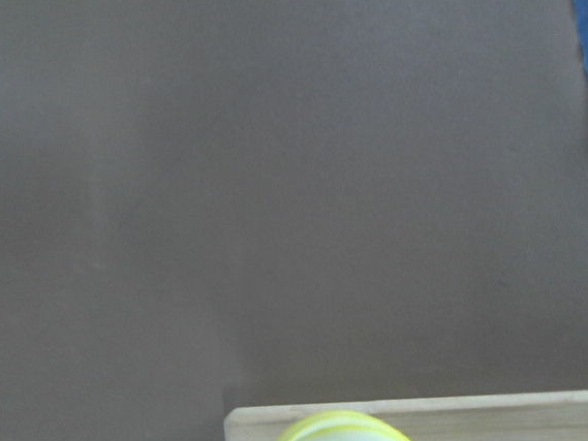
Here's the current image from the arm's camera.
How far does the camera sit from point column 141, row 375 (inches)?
9.5 in
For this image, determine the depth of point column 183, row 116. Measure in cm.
25.6 cm
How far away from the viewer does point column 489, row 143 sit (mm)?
230 mm
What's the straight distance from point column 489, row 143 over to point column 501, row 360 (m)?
0.103 m
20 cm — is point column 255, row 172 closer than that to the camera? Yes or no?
no
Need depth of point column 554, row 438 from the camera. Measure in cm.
19.5 cm
